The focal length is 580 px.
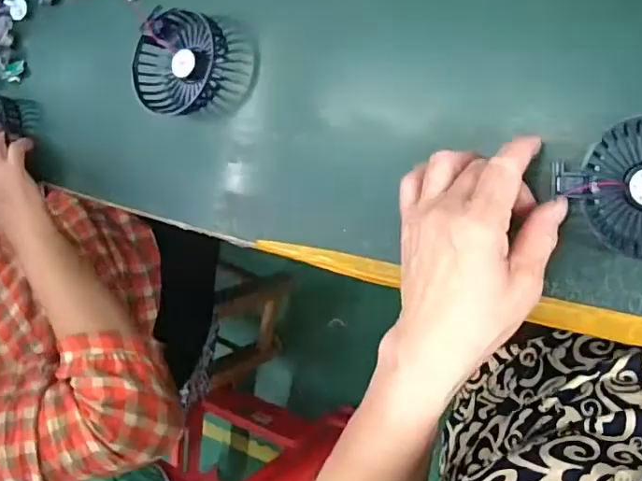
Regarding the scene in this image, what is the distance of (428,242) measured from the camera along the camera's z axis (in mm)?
306

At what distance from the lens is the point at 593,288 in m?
0.35

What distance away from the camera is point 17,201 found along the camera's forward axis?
1.731ft

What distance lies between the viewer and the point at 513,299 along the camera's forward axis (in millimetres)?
295

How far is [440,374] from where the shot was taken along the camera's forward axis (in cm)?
30.2

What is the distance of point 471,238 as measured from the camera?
287mm

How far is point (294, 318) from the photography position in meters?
1.28

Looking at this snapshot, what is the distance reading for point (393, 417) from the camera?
0.32 m

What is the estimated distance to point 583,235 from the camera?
0.35 metres

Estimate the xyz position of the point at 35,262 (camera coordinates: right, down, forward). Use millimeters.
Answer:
(-291, 21, 531)
